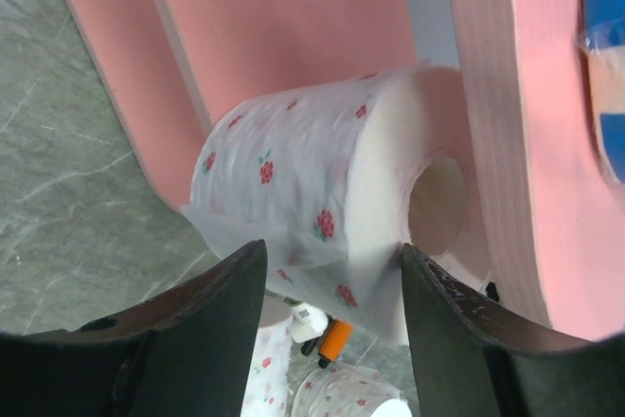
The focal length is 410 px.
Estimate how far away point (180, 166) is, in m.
0.367
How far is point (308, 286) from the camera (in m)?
0.155
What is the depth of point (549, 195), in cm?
11.3
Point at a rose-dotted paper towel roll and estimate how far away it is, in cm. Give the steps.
Location: (344, 399)
Endpoints: (295, 395), (399, 395)
Size in pixels = 399 - 295 = 104 px
Real size ≈ 13.5 cm
Distance = focal length × real size / size in pixels = 410 × 13.5 / 104 = 53.2 cm
